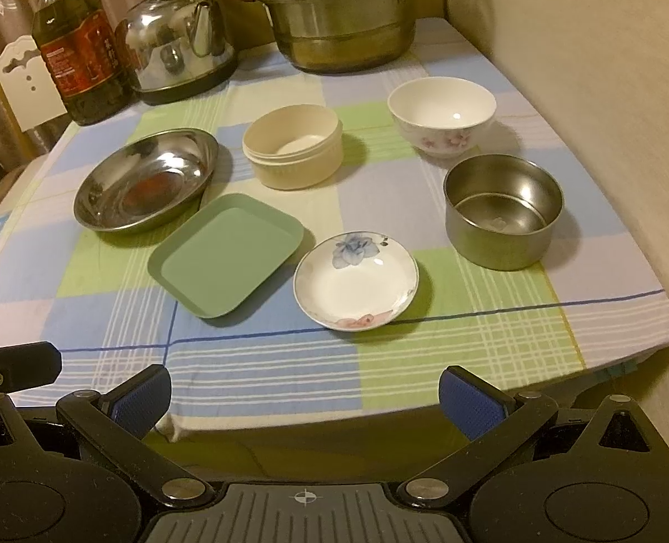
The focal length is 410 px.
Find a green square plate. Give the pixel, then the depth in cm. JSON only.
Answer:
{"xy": [226, 255], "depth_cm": 41.5}

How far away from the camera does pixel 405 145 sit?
1.616 feet

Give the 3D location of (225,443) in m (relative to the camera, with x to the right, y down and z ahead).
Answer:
(-0.087, 0.141, 0.313)

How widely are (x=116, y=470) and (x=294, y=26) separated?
69.2 cm

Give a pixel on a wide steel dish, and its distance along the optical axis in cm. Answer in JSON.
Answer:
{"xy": [146, 181], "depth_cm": 53.3}

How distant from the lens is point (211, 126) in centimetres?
60.7

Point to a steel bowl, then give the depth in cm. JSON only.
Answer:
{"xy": [502, 210], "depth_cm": 39.4}

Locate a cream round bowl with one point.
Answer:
[292,145]

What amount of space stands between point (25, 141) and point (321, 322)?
2135 millimetres

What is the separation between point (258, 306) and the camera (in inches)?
14.57

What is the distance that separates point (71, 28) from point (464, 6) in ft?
2.476

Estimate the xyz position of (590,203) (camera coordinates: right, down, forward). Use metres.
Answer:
(0.278, -0.072, 0.385)

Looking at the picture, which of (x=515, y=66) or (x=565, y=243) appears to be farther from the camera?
(x=515, y=66)

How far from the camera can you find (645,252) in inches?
13.30

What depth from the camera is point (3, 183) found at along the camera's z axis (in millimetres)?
1745

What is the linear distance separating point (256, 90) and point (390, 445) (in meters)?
0.597

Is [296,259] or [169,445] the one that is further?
[296,259]

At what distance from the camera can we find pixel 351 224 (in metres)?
0.419

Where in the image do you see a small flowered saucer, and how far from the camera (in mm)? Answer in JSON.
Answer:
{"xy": [356, 280], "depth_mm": 368}

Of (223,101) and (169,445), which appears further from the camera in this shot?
(223,101)

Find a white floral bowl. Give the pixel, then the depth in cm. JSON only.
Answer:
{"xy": [441, 114], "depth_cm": 47.1}

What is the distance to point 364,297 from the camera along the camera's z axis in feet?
1.162

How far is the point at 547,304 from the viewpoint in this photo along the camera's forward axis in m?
0.323
